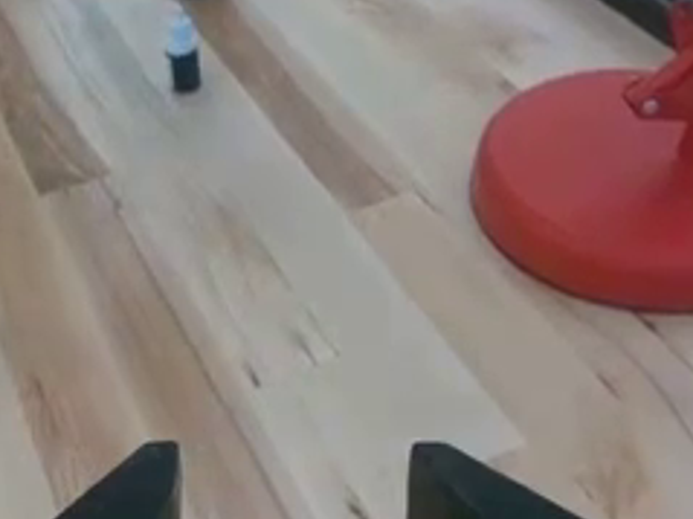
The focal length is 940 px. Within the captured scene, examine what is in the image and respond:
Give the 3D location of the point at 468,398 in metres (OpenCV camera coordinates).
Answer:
(0.047, 0.056, 0.388)

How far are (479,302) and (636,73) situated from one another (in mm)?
158

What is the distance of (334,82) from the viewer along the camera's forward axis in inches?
21.49

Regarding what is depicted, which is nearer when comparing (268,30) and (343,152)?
(343,152)

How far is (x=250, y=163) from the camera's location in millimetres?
492

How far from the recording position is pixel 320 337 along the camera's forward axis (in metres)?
0.41

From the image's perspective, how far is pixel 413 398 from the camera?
1.270 feet

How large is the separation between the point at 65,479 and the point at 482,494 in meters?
0.29

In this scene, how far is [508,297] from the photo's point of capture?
1.406 feet

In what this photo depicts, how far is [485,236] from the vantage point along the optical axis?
0.46 meters

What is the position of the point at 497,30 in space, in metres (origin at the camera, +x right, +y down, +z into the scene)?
(0.086, -0.135, 0.585)

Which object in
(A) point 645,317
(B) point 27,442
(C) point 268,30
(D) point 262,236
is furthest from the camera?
(C) point 268,30

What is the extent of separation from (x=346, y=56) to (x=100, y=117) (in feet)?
0.49

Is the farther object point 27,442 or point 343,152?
point 343,152

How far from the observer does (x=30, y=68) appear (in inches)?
21.89

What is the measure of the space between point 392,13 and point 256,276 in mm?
239

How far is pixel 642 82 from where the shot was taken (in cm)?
43.0

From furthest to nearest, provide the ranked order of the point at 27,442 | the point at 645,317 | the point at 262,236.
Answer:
1. the point at 262,236
2. the point at 645,317
3. the point at 27,442

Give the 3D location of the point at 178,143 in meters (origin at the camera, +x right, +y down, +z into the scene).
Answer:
(-0.091, -0.062, 0.503)

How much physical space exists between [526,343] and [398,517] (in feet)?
0.34

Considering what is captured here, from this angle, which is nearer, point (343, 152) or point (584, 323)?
point (584, 323)

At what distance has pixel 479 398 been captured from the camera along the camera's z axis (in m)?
0.39

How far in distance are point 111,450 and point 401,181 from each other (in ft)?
0.67
